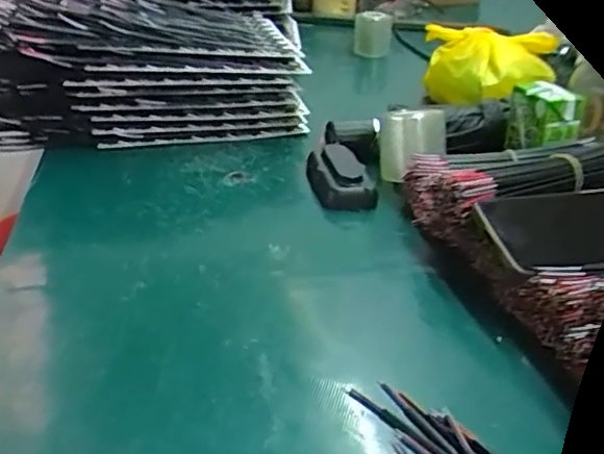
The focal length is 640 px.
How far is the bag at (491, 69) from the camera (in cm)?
74.3
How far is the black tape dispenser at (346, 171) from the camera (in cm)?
63.8
